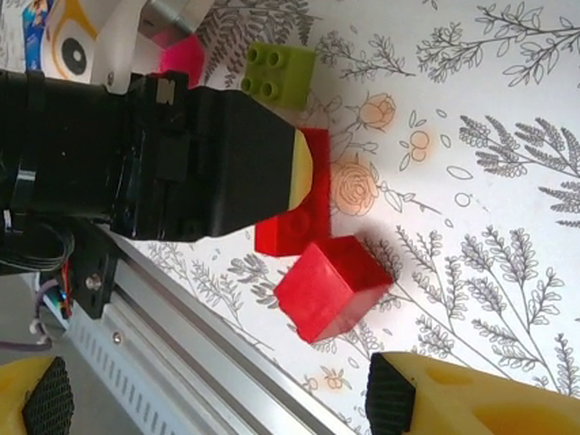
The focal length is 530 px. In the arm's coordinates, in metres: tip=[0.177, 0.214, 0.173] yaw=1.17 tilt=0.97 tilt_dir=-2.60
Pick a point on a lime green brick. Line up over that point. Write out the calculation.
Lime green brick: pixel (277, 80)
Where the gripper would land: (546, 284)
Error right in the image ≈ -0.113 m
Error up in the image ≈ 0.098 m
Image right, in the arm's axes = (cos(yaw), sin(yaw)) = (cos(1.17), sin(1.17)) = (0.390, 0.921)
Image up, in the arm's axes = (-sin(yaw), cos(yaw)) = (-0.921, 0.390)
Move = error right × image right + error up × image up = -0.113 × (0.390, 0.921) + 0.098 × (-0.921, 0.390) = (-0.134, -0.066) m
Goal = tip + move = (0.177, 0.214) + (-0.134, -0.066) = (0.043, 0.148) m
Length of the move = √((-0.134)² + (-0.066)²) = 0.149 m
Lined up before moving (within 0.02 m)? 0.149 ≥ 0.02, so no
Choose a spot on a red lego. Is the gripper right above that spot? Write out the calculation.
Red lego: pixel (334, 282)
Where the gripper would land: (546, 284)
Error right in the image ≈ -0.074 m
Error up in the image ≈ -0.002 m
Image right, in the arm's axes = (cos(yaw), sin(yaw)) = (cos(1.17), sin(1.17)) = (0.390, 0.921)
Image up, in the arm's axes = (-sin(yaw), cos(yaw)) = (-0.921, 0.390)
Move = error right × image right + error up × image up = -0.074 × (0.390, 0.921) + (-0.002) × (-0.921, 0.390) = (-0.027, -0.069) m
Goal = tip + move = (0.177, 0.214) + (-0.027, -0.069) = (0.150, 0.145) m
Length of the move = √((-0.027)² + (-0.069)²) = 0.074 m
Lined up (within 0.02 m)? 0.074 ≥ 0.02, so no
